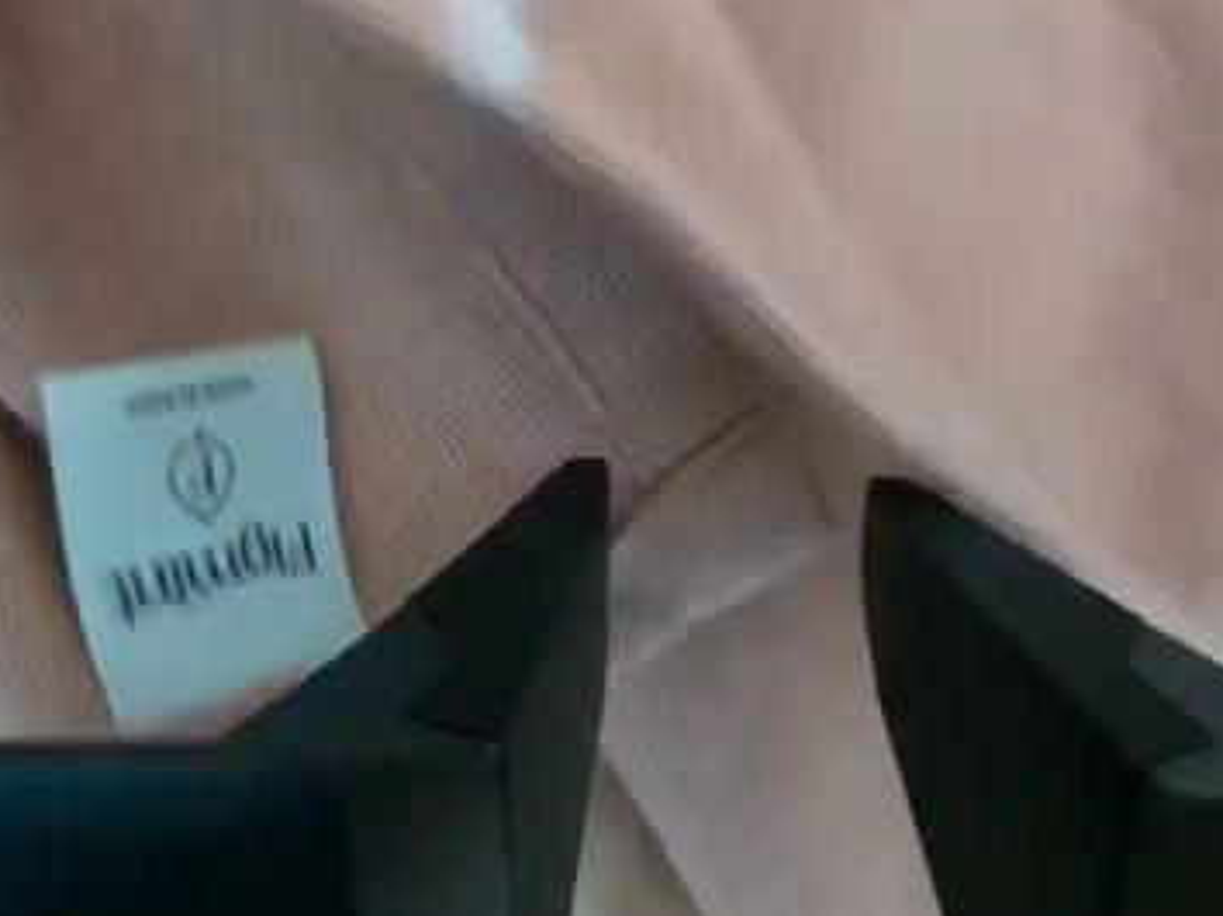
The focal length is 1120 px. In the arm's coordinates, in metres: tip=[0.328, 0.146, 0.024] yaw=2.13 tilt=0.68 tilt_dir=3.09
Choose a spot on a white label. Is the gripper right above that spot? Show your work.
White label: pixel (202, 523)
Spot straight below the gripper: (655, 512)
Error right in the picture ≈ -0.048 m
Error up in the picture ≈ -0.002 m
Picture right, in the arm's axes = (cos(yaw), sin(yaw)) = (cos(2.13), sin(2.13)) = (-0.531, 0.848)
Picture up, in the arm's axes = (-sin(yaw), cos(yaw)) = (-0.848, -0.531)
Move = error right × picture right + error up × picture up = -0.048 × (-0.531, 0.848) + (-0.002) × (-0.848, -0.531) = (0.027, -0.040) m
Goal = tip + move = (0.328, 0.146) + (0.027, -0.040) = (0.355, 0.106) m
Distance to move = √(0.027² + (-0.040)²) = 0.048 m
Lined up (within 0.02 m)? 0.048 ≥ 0.02, so no
